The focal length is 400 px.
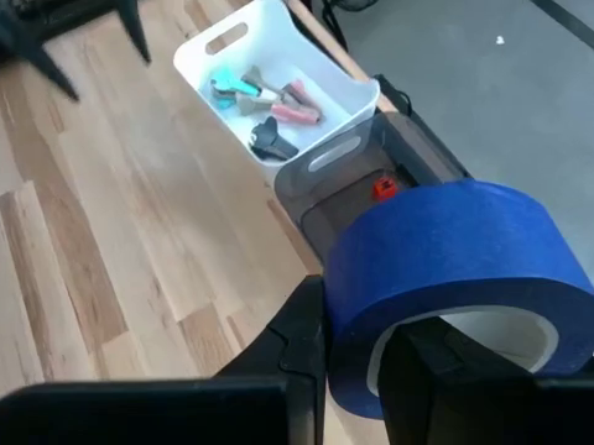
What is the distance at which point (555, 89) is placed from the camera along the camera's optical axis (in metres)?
1.430

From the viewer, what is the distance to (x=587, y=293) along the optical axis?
7.0cm

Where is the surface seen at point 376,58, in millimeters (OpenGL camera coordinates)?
(326, 666, -1609)

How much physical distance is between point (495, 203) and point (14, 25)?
26.2 cm

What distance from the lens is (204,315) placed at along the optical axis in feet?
1.275

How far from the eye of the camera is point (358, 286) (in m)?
0.075

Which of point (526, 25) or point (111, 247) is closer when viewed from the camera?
point (111, 247)

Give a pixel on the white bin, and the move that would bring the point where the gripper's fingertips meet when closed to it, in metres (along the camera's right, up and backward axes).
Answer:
(337, 88), offset (0.030, 0.167, -0.333)

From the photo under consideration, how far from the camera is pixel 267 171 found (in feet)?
1.204

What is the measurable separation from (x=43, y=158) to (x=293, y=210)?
319mm

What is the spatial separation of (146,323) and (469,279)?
0.381 meters

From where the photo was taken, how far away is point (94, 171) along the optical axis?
1.563 feet

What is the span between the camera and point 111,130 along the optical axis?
499 mm

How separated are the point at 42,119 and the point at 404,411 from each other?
1.936 ft

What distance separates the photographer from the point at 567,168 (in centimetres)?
129.2

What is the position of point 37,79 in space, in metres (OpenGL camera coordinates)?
(-0.351, 0.194, -0.552)

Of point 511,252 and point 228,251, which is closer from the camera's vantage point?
point 511,252

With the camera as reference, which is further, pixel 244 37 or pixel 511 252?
pixel 244 37
